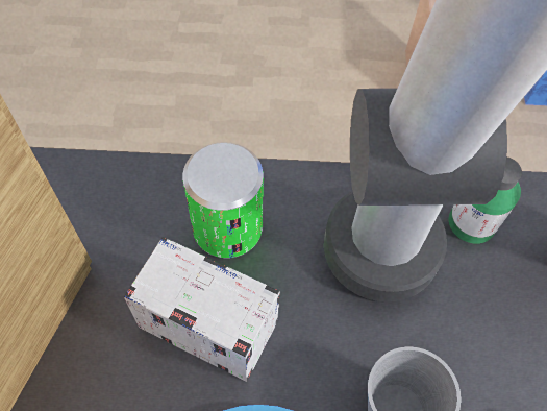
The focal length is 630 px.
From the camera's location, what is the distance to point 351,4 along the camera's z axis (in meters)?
2.146

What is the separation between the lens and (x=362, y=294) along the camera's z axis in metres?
0.629

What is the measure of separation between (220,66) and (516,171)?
59.71 inches

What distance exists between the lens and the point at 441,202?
0.496m

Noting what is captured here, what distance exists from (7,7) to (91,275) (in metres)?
1.783

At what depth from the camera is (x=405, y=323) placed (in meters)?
0.625

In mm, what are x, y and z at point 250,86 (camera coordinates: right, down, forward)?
(-71, -371, 1961)

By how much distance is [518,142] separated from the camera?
1.876 m

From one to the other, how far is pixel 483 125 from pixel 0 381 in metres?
0.442

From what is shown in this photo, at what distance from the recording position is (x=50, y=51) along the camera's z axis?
6.606ft

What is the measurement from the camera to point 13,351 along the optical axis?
0.542 m

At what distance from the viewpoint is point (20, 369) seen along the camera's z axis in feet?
1.858

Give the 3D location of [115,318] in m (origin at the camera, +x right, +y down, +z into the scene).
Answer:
(-0.157, 0.112, 0.620)

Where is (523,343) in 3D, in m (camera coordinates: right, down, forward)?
(0.244, 0.135, 0.617)

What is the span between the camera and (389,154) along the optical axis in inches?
18.01
